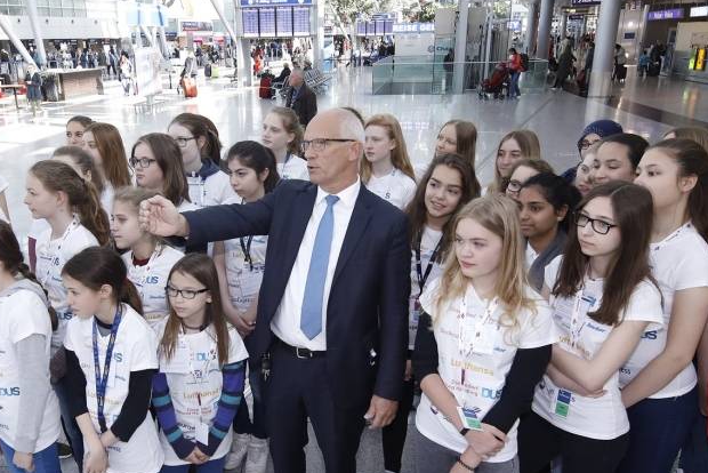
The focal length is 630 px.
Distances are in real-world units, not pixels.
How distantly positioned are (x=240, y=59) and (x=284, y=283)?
2937cm

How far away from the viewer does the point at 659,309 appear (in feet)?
7.35

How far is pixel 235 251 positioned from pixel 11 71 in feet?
95.7

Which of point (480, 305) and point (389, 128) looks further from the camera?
point (389, 128)

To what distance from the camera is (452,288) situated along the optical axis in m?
2.27

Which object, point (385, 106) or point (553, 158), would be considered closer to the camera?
point (553, 158)

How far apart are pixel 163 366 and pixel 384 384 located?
92cm

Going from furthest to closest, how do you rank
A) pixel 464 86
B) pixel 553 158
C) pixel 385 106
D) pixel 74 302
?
1. pixel 464 86
2. pixel 385 106
3. pixel 553 158
4. pixel 74 302

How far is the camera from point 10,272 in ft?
7.69

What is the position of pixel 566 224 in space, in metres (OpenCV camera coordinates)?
(0.98, -0.05, 3.14)

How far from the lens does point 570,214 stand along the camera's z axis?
9.96 ft

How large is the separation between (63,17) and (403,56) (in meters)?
21.6

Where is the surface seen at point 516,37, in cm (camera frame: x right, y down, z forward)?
(1057, -1323, 4521)

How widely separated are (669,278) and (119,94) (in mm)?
27539

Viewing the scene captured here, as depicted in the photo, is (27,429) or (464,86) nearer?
(27,429)

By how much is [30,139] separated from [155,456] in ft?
48.7

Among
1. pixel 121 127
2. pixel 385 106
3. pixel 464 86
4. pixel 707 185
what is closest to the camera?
pixel 707 185

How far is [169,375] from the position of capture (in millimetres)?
2582

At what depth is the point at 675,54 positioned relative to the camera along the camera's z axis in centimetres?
3677

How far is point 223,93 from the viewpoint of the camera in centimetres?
2629

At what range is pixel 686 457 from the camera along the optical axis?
294 cm

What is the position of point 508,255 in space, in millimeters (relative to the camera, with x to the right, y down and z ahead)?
(494, 69, 2160)

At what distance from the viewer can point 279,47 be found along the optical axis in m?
45.0
